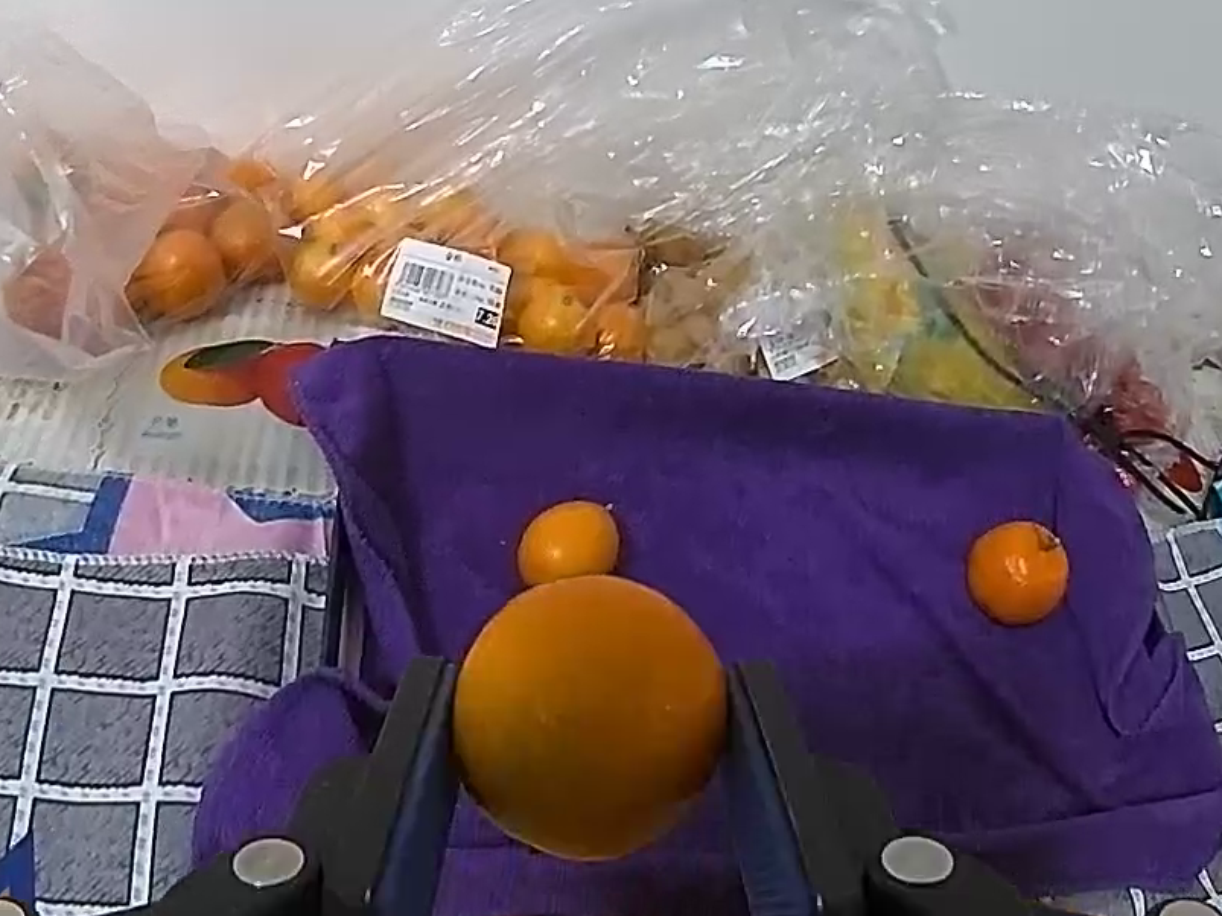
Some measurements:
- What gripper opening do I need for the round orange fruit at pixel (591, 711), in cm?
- 3.1 cm
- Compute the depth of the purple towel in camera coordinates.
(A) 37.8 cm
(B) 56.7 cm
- A
